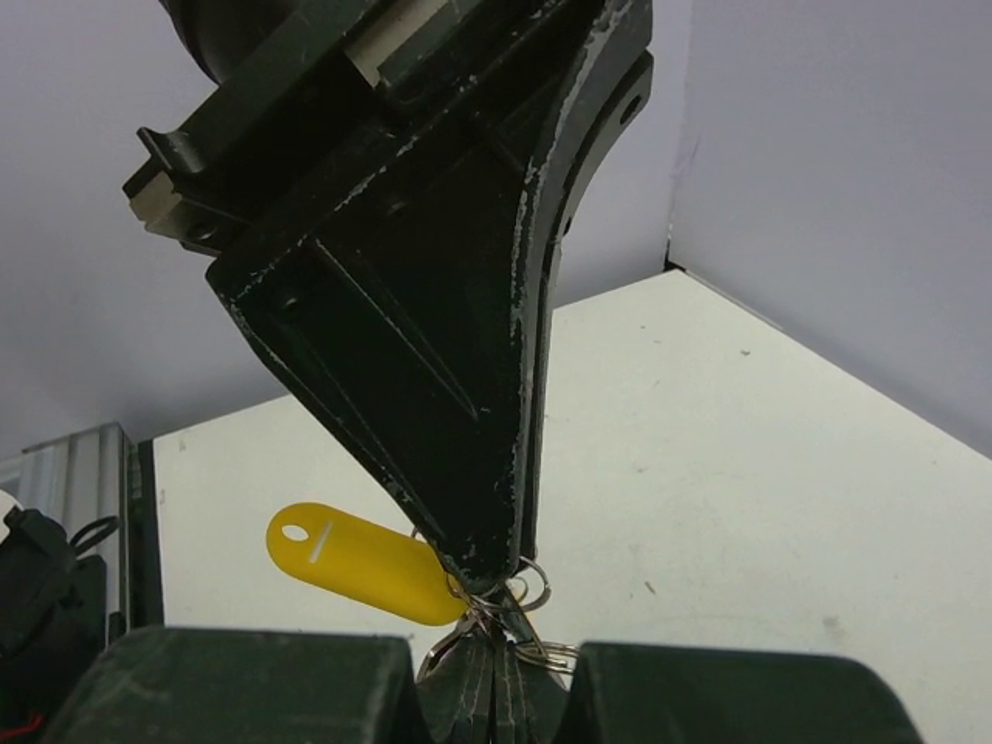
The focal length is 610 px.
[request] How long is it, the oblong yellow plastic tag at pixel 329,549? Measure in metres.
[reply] 0.042 m
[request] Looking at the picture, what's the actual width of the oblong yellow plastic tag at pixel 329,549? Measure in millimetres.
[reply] 16 mm
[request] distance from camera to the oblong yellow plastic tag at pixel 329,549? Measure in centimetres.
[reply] 12.8 cm
